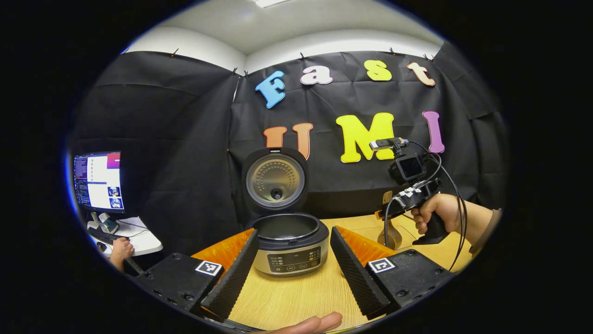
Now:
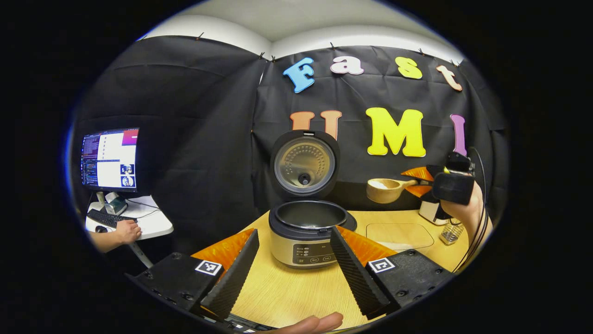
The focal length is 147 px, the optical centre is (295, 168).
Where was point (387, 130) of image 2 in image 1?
[358, 137]
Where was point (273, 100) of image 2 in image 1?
[246, 117]
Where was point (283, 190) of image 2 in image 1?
[257, 206]
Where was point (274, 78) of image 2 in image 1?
[247, 94]
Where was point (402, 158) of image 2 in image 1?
[376, 163]
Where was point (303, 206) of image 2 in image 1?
[278, 219]
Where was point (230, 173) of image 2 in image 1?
[211, 191]
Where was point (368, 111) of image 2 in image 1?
[338, 120]
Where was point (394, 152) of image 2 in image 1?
[368, 157]
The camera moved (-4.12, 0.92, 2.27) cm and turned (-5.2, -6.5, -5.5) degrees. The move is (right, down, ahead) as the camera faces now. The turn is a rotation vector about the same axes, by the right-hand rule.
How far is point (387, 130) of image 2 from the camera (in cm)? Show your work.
In image 1: (358, 137)
Lens distortion: too large to triangulate
Depth ~ 61.2 cm
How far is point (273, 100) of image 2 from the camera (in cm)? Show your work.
In image 1: (246, 117)
Lens distortion: too large to triangulate
Depth ~ 89.6 cm
